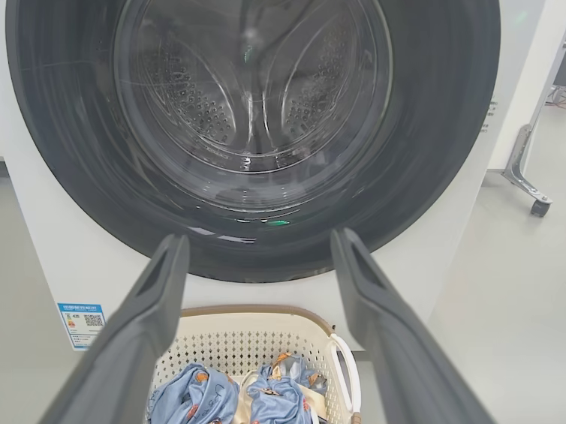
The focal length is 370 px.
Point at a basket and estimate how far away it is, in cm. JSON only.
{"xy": [222, 346], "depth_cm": 56.0}
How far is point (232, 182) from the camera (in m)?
0.483
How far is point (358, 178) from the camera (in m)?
0.434
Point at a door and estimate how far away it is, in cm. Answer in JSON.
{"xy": [72, 99], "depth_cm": 36.9}
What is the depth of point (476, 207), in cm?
110.0
